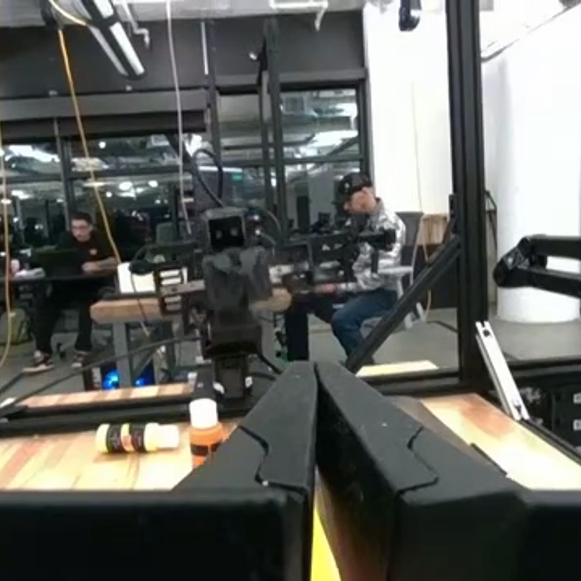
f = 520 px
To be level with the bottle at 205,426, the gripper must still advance 0.355 m.
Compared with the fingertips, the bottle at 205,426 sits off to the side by 0.078 m left.
